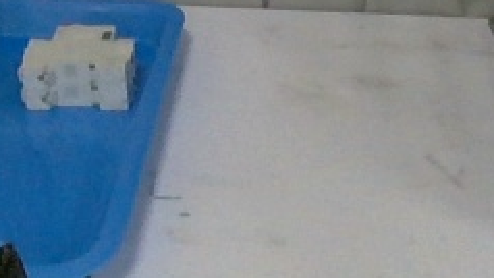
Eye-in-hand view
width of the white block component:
8.0 centimeters.
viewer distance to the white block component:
57.2 centimeters.
